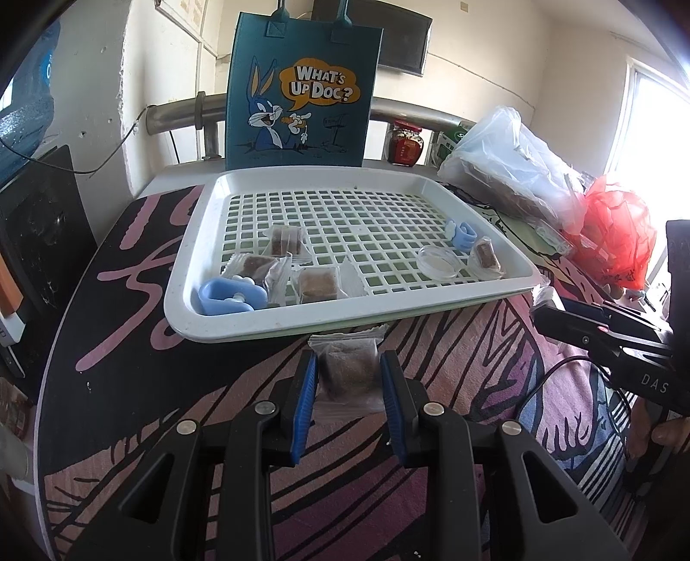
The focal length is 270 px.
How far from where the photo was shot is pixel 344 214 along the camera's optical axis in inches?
11.07

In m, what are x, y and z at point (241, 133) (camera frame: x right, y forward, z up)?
(-0.175, 0.361, 0.259)

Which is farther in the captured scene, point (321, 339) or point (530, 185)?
point (530, 185)

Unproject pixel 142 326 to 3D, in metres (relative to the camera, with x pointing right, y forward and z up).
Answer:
(-0.146, 0.148, -0.026)

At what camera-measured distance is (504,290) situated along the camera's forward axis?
178mm

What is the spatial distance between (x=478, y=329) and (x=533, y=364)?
60 mm

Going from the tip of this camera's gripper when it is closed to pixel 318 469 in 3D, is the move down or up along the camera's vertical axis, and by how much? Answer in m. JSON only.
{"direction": "down", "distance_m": 0.054}

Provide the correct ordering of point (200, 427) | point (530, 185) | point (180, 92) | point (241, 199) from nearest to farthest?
point (200, 427) < point (241, 199) < point (530, 185) < point (180, 92)

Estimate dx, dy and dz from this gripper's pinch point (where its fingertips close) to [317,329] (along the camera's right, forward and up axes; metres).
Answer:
(-0.015, 0.006, 0.014)

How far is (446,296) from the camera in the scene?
16.1 cm

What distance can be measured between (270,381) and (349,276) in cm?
9.5

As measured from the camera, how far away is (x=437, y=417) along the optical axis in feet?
0.235

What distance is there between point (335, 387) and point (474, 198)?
18.34 inches

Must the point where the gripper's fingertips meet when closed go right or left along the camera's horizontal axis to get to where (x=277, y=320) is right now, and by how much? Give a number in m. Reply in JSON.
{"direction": "left", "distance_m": 0.034}

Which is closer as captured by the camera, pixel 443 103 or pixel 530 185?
pixel 530 185

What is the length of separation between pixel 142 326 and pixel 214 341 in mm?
85

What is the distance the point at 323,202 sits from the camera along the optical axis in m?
0.295

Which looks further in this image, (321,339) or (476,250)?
(476,250)

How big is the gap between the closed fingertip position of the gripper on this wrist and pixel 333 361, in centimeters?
1.7

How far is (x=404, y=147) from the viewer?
1.665ft

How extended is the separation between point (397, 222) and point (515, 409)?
221 millimetres

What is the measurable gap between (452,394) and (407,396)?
3.37 inches

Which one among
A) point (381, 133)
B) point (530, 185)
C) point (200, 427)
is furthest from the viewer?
point (381, 133)

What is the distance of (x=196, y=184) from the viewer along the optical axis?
333 mm

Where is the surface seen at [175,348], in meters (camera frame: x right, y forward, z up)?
(-0.111, 0.143, -0.038)

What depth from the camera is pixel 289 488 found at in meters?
0.099

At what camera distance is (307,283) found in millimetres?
164
